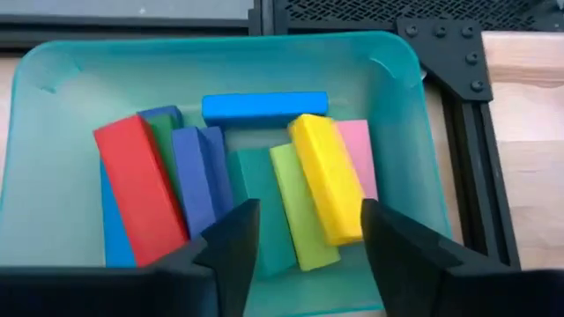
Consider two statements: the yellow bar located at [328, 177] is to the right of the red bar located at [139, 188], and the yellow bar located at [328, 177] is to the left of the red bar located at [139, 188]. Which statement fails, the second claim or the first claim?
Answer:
the second claim
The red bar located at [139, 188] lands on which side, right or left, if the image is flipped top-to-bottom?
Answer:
left
